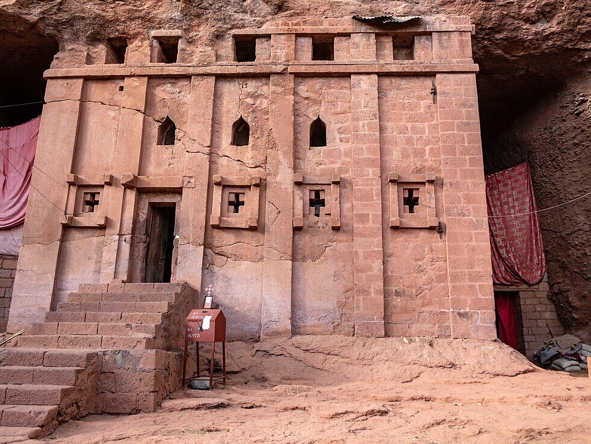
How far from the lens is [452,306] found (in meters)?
8.95

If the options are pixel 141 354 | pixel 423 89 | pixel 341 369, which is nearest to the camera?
pixel 141 354

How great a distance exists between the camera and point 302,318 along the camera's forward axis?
9.09 m

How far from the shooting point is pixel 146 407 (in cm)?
601

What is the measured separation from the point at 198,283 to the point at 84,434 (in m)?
4.23

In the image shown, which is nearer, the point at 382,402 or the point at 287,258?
the point at 382,402

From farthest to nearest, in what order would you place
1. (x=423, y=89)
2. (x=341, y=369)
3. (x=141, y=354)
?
(x=423, y=89) > (x=341, y=369) > (x=141, y=354)

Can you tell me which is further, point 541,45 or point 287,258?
point 541,45

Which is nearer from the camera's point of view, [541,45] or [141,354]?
[141,354]

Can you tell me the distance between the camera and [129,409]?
5998mm

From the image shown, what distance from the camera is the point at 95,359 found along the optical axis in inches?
242

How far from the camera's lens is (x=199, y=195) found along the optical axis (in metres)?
9.73

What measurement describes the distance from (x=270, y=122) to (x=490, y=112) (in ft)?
24.2

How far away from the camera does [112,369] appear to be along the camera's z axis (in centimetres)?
617

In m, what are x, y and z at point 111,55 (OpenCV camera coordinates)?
(-4.13, -3.74, 11.18)

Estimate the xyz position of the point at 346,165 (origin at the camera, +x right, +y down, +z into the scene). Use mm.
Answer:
(1013, -1134, 9862)

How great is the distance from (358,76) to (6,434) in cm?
842

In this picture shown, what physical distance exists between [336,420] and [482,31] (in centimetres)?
941

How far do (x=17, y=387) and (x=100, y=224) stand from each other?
4548 mm

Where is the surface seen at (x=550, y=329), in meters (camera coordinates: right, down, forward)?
(6.53, 2.74, 12.59)

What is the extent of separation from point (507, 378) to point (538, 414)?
254cm

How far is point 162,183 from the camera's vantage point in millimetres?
9898

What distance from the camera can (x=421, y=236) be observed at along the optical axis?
371 inches
